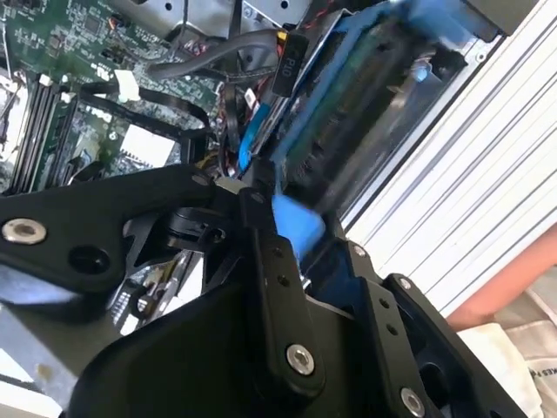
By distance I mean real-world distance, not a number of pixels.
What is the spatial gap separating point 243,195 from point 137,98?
0.485 ft

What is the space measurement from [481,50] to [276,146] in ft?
0.379

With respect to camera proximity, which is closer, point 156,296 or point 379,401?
point 379,401

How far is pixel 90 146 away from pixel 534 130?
0.458m

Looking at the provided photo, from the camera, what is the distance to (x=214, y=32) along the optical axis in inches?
12.08

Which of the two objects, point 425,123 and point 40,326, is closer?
point 40,326

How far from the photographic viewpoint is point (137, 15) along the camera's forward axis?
0.300 meters

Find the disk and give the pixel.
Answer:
(348,113)

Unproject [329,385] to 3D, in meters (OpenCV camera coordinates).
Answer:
(0.010, 0.036, 0.070)

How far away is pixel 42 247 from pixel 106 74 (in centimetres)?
30.5

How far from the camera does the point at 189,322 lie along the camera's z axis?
70 millimetres

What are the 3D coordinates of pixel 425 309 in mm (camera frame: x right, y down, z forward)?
(44, 30, 103)

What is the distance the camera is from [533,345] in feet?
1.707

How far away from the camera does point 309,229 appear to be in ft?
0.431

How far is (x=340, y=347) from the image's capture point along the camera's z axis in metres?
0.081

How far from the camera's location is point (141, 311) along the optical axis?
0.378 m

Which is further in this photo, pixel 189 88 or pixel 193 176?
pixel 189 88

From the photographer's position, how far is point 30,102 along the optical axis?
321mm
